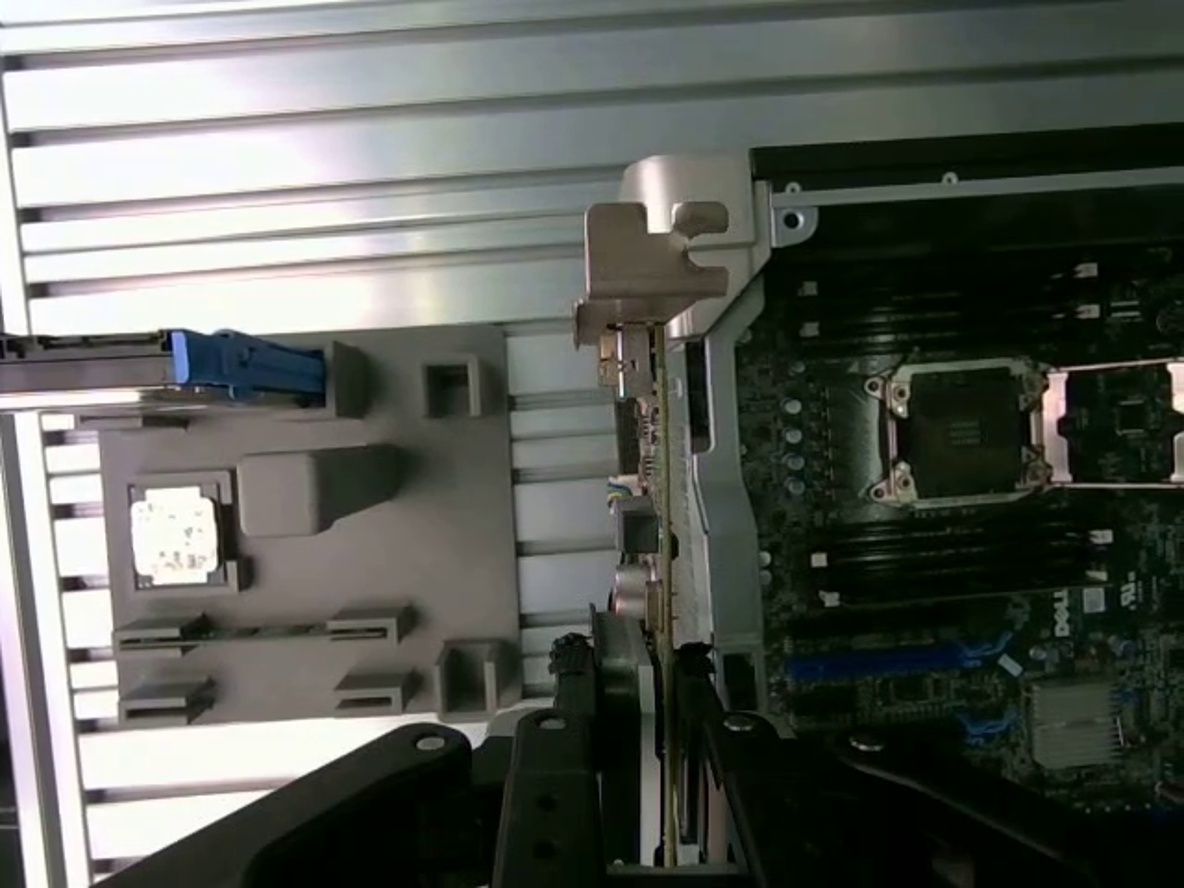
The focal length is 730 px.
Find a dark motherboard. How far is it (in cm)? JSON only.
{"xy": [972, 592], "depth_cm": 38.1}
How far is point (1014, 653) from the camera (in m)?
0.386
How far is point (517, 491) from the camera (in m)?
0.397
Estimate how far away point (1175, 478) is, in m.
0.339
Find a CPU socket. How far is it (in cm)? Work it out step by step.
Pixel: (959, 435)
Edges: (883, 437), (1040, 429)
Span in pixels = sqrt((1040 - 883)**2 + (437 - 429)**2) = 157 px
Actual span ~ 8.2 cm
Distance from the camera = focal length * actual span / span in pixels = 730 * 8.2 / 157 = 38.1 cm
